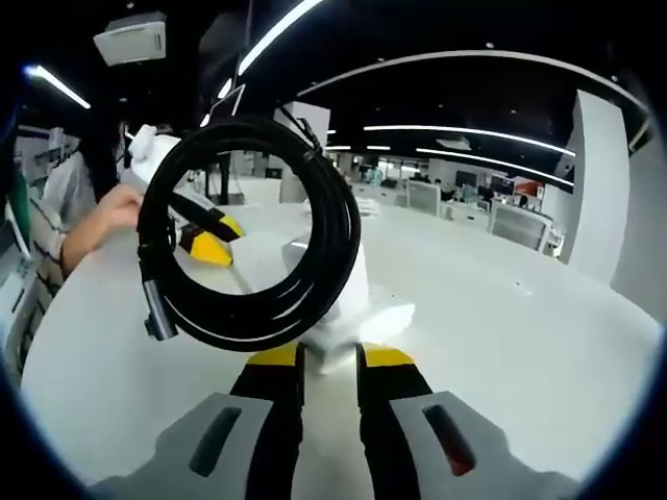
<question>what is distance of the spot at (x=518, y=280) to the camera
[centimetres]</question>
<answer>Maybe 28.6 centimetres.</answer>
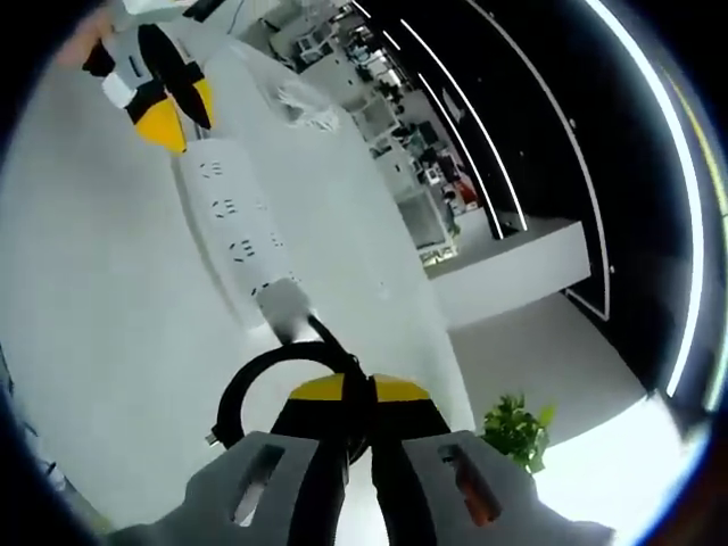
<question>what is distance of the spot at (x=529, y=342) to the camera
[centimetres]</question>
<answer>Maybe 244.4 centimetres.</answer>
